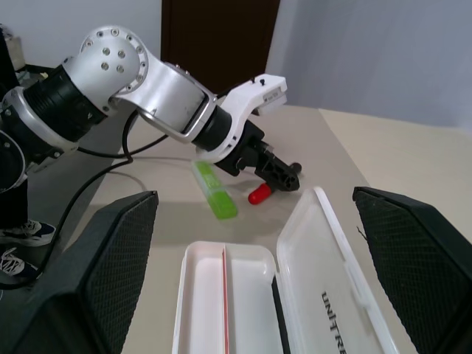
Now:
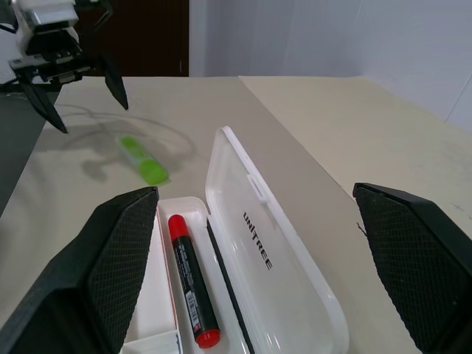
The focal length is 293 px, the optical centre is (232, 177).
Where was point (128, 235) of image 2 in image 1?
on the gripper
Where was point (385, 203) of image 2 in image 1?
on the gripper
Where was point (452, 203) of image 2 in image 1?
out of view
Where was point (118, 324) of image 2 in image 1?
on the gripper
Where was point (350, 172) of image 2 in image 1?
hidden
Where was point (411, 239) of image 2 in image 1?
on the gripper
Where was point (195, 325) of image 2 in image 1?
out of view
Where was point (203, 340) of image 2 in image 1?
out of view
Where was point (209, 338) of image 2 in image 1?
out of view
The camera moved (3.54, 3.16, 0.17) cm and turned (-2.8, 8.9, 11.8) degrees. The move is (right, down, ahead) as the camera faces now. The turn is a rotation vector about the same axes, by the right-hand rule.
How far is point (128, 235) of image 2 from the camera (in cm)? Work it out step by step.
Match in image 1: it moves with the camera, so can't triangulate
Depth by eye ≈ 7.3 cm
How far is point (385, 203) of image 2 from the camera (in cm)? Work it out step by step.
Match in image 1: it moves with the camera, so can't triangulate
Depth by eye ≈ 8.2 cm
